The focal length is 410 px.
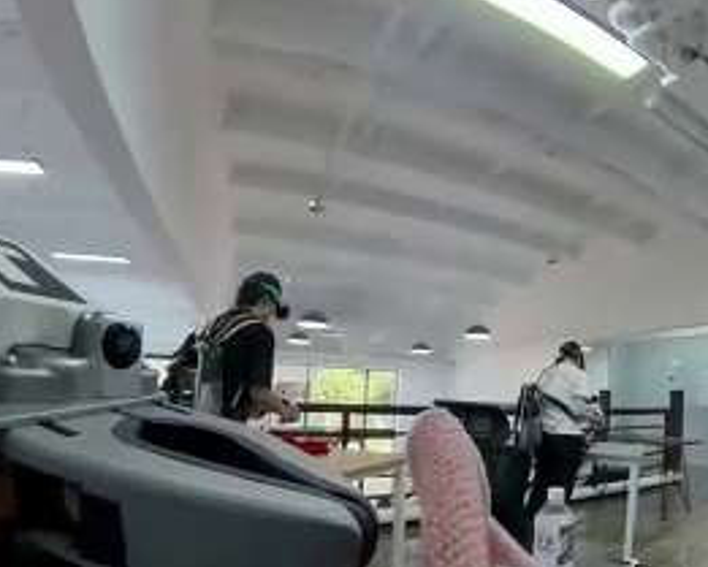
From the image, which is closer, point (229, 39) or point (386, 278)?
point (229, 39)

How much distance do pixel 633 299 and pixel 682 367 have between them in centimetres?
113.7

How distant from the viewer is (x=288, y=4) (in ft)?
8.084

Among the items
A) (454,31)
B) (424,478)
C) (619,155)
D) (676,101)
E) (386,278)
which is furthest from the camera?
(386,278)

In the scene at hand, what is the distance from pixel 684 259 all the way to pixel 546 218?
1.943m

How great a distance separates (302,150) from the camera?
13.860 feet

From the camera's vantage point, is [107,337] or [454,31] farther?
[454,31]

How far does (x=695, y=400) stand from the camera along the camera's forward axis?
3904 millimetres

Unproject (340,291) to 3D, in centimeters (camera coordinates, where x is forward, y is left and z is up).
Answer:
(589.5, 19.5, -11.0)

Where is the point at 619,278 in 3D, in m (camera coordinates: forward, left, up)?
(4.693, -3.456, 0.187)

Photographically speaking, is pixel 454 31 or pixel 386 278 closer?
pixel 454 31

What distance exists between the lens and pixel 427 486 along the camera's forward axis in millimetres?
102

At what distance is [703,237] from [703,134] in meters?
2.943

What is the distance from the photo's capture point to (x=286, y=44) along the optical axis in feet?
9.233

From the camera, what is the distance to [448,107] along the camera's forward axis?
126.70 inches

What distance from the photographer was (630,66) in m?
1.811

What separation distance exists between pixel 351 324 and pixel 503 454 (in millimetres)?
4459

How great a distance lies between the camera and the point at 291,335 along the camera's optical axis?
566.2 cm

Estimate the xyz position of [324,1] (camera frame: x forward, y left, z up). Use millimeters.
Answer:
(2424, 252, 1741)

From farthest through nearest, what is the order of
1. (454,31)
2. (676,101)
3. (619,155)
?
(619,155) > (454,31) > (676,101)

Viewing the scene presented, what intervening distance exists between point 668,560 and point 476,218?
4180 mm

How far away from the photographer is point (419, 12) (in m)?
2.429

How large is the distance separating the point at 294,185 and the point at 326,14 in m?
2.243
